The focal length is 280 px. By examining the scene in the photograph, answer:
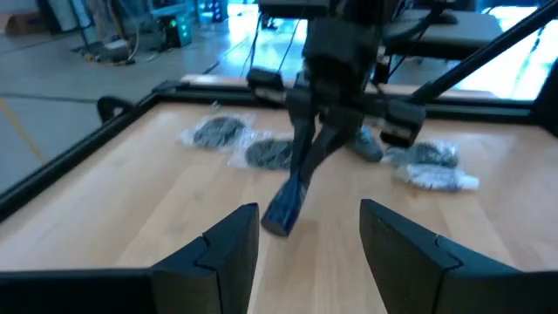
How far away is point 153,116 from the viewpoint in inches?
21.37

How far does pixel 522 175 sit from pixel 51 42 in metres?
6.83

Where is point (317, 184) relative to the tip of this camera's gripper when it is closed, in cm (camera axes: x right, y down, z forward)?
(3.7, 1.2, 25.8)

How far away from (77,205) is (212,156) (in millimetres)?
178

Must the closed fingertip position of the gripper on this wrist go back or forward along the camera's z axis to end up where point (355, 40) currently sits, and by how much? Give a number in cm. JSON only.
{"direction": "forward", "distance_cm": 11.9}

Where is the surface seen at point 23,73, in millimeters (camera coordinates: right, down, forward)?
(-3430, -1155, 3729)

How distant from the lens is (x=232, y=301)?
70mm

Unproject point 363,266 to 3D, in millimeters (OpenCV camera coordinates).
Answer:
(77, 100, 265)

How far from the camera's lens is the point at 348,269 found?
262 mm

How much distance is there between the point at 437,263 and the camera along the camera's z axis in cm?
6.1

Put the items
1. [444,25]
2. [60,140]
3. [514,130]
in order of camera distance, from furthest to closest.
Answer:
1. [60,140]
2. [444,25]
3. [514,130]

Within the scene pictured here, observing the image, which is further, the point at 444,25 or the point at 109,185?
the point at 444,25

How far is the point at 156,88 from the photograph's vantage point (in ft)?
2.02

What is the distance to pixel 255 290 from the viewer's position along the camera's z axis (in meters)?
0.25

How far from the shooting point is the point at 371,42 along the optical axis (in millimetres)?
242

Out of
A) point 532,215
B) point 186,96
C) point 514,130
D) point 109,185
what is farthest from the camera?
point 186,96

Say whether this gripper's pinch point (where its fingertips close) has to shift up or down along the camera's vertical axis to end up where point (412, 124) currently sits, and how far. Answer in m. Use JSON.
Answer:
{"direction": "up", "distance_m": 0.050}

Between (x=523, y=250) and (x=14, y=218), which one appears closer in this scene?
(x=523, y=250)

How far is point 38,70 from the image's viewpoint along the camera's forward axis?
3.83 m

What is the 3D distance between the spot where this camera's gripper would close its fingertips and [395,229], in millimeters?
38

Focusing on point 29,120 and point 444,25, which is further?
point 29,120

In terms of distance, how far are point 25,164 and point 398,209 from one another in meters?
2.54

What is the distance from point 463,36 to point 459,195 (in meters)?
0.68

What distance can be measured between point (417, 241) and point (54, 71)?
5.05 meters

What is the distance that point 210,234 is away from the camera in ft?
0.25

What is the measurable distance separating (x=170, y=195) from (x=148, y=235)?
64mm

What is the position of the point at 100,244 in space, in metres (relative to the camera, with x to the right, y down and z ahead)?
(-0.187, 0.087, 0.290)
